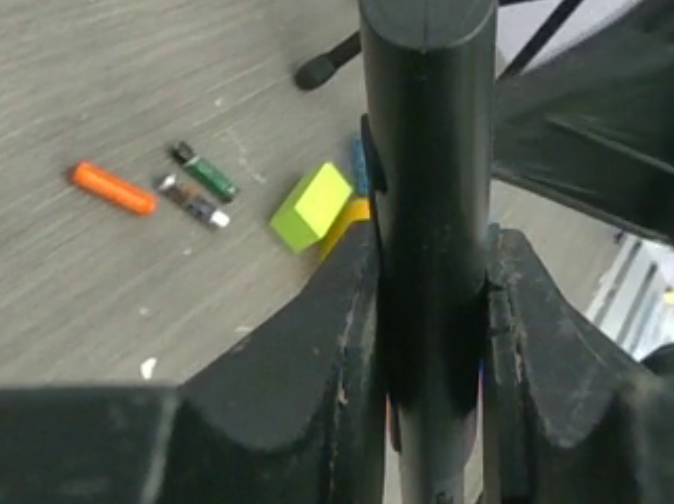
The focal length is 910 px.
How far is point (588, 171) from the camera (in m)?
0.281
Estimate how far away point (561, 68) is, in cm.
27.9
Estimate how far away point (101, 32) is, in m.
0.490
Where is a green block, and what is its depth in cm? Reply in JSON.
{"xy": [318, 198], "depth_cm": 53.3}
